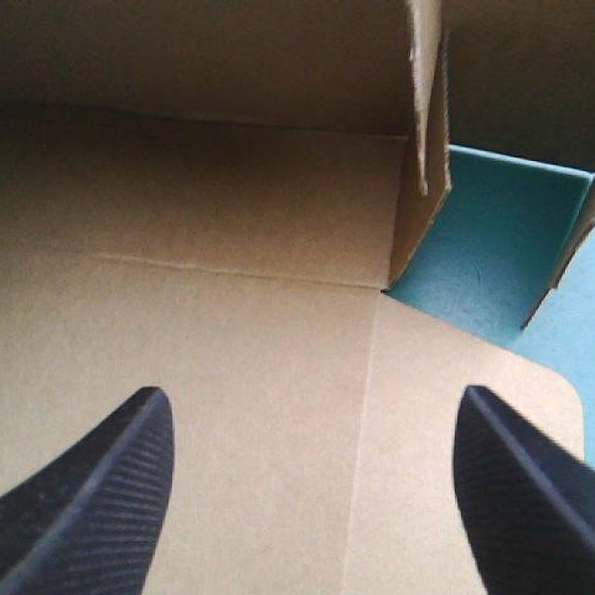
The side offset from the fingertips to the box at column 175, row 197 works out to 2.9 in left.
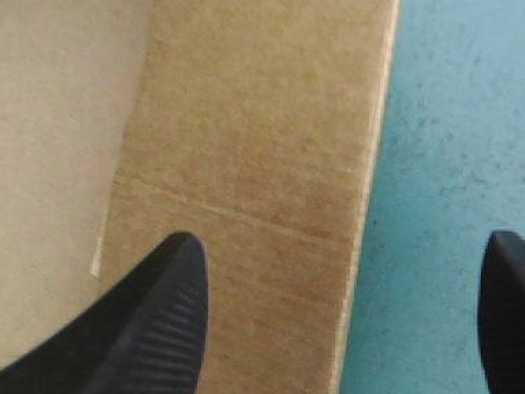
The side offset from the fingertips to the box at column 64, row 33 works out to 4.7 in left.
